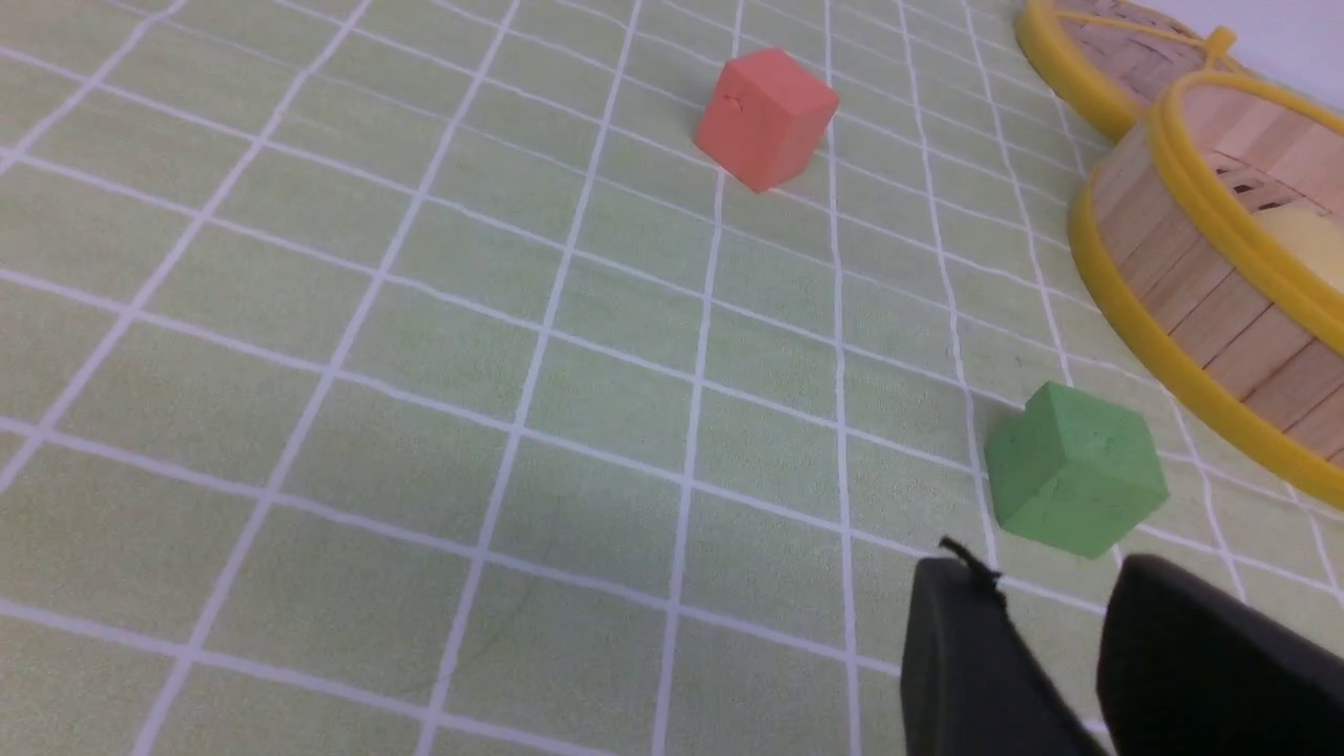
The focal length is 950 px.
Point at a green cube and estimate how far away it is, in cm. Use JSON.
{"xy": [1076, 482], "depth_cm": 27.6}
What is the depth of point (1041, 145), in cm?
49.4
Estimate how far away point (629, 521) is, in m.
0.243
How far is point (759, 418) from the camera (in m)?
0.285
